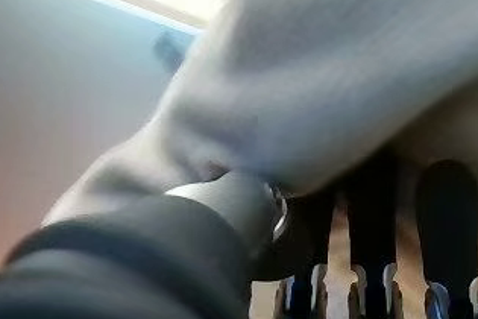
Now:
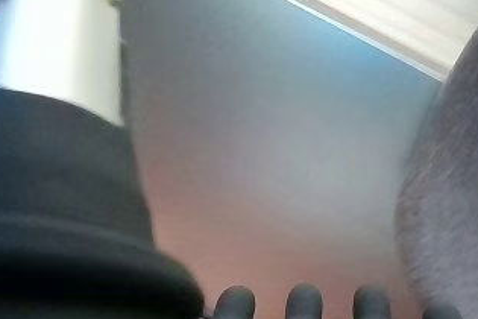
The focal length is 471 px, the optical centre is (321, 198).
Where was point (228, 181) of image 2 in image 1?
[38, 200]
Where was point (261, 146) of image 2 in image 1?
[71, 152]
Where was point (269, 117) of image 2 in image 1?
[73, 117]
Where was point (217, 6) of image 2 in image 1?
out of view
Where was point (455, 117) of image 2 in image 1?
hidden
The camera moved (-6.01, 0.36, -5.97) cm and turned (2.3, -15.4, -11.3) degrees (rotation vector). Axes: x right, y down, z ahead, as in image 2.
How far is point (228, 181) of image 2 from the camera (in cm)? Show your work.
Same point in image 1: (38, 200)
Lens distortion: too large to triangulate
Estimated depth ≈ 113.5 cm
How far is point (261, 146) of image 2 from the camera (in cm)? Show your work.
Same point in image 1: (71, 152)
Lens distortion: too large to triangulate
Estimated depth ≈ 110.2 cm
